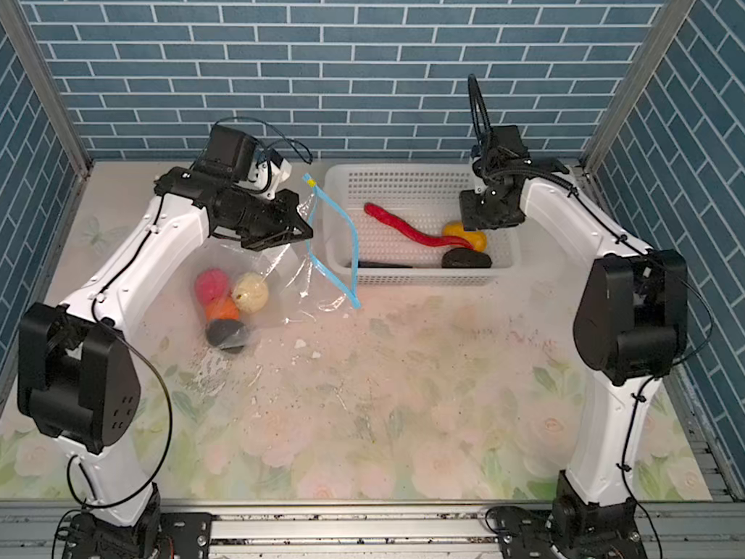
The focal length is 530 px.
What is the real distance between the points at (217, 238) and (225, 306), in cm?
19.2
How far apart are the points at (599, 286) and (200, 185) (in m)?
0.446
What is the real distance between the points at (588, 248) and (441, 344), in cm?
42.2
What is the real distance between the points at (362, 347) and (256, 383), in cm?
19.5
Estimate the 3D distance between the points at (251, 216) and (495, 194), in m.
0.347
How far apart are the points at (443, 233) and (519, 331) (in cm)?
22.9
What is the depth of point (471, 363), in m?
0.931
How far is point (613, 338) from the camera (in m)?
0.550
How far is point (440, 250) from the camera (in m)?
1.070
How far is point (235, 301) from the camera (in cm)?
92.5
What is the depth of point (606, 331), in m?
0.546
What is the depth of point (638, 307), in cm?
58.2
